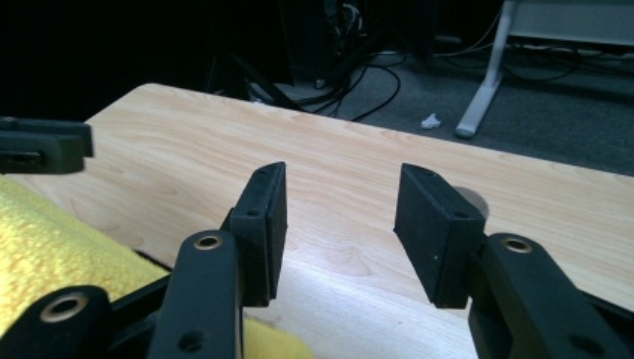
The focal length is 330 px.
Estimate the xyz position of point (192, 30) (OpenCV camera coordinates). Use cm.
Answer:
(-50.6, -60.5, 131.5)

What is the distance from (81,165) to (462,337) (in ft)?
0.885

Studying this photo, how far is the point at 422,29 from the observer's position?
136.0cm

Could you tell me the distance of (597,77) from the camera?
135.8 centimetres

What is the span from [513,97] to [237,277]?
5.194ft

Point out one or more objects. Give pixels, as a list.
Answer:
- cloth (60, 240)

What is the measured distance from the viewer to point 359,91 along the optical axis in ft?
5.195

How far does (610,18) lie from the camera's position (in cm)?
107.3

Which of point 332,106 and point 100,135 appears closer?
point 100,135

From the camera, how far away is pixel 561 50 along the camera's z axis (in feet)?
5.043

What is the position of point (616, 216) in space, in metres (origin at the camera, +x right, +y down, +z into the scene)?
(0.236, 0.029, 0.253)

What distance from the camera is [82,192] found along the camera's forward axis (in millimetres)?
390

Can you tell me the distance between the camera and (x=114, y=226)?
0.340 m

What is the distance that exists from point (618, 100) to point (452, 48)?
2.430 feet

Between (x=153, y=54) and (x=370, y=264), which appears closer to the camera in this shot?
(x=370, y=264)

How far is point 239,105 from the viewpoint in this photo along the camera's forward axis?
0.465 m

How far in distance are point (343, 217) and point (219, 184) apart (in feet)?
0.483

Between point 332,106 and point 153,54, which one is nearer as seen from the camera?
point 153,54
